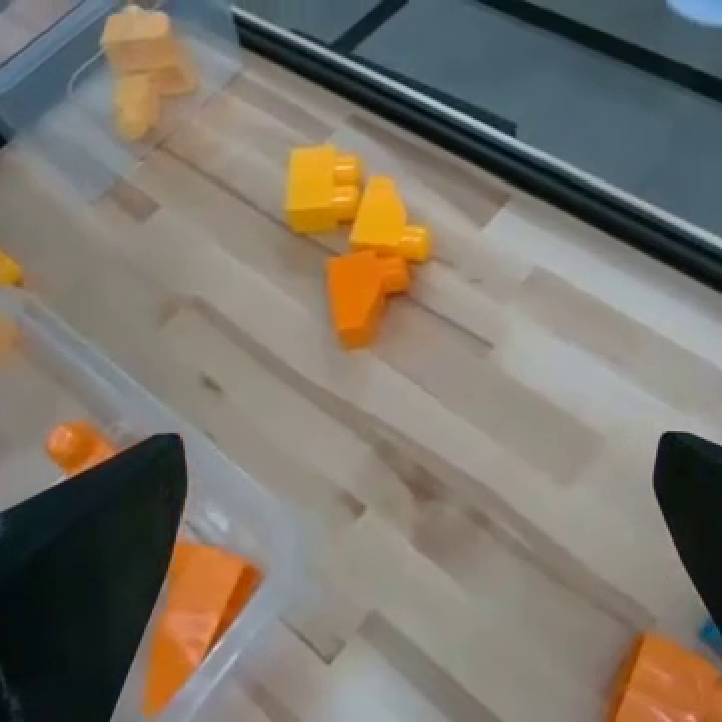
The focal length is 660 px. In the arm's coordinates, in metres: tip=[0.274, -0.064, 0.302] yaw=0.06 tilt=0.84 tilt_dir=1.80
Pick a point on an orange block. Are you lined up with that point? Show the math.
Orange block: pixel (366, 273)
Spot straight below the gripper: (491, 622)
Error right in the image ≈ -0.071 m
Error up in the image ≈ 0.235 m
Image right, in the arm's axes = (cos(yaw), sin(yaw)) = (cos(0.06), sin(0.06)) = (0.998, 0.060)
Image up, in the arm's axes = (-sin(yaw), cos(yaw)) = (-0.060, 0.998)
Move = error right × image right + error up × image up = -0.071 × (0.998, 0.060) + 0.235 × (-0.060, 0.998) = (-0.085, 0.230) m
New position = tip + move = (0.274, -0.064) + (-0.085, 0.230) = (0.189, 0.166) m
Length of the move = √((-0.085)² + 0.230²) = 0.245 m
Lined up (within 0.02 m)? 0.245 ≥ 0.02, so no
